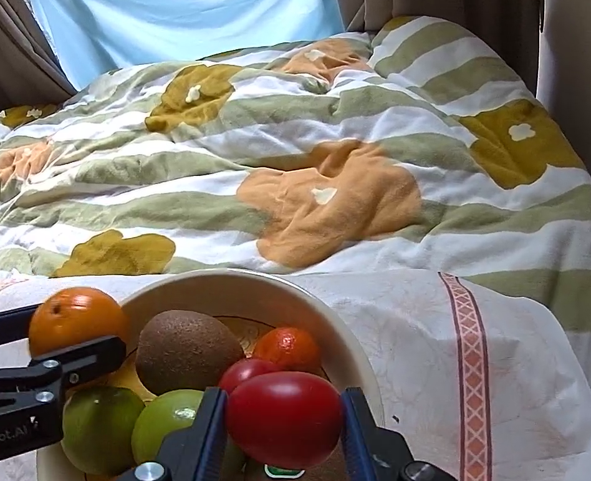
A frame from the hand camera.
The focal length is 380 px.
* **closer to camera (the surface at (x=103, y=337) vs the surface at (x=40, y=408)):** The surface at (x=40, y=408)
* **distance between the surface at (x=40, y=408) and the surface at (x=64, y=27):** 1.673 metres
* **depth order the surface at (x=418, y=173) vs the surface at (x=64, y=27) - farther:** The surface at (x=64, y=27)
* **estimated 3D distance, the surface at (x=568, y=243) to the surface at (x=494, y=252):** 0.101 metres
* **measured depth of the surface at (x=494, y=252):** 0.429 metres
